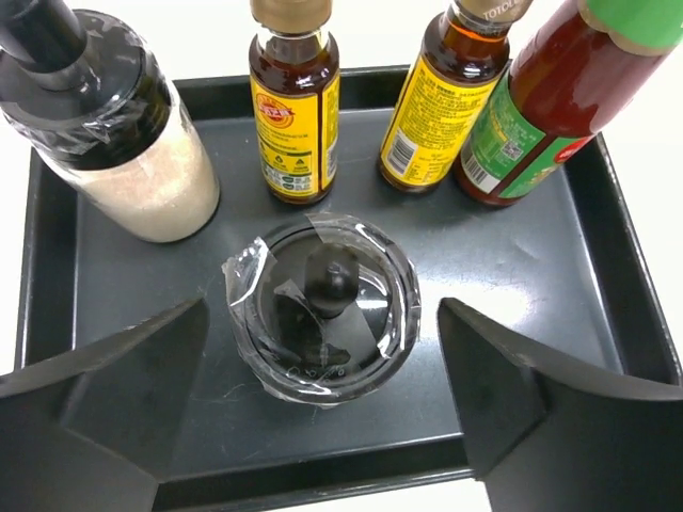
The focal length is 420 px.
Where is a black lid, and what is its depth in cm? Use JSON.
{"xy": [326, 293], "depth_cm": 11.1}
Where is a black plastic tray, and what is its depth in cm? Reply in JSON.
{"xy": [551, 266], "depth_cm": 25.8}
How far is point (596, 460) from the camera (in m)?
0.061
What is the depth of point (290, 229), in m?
0.142
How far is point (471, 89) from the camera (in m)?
0.172
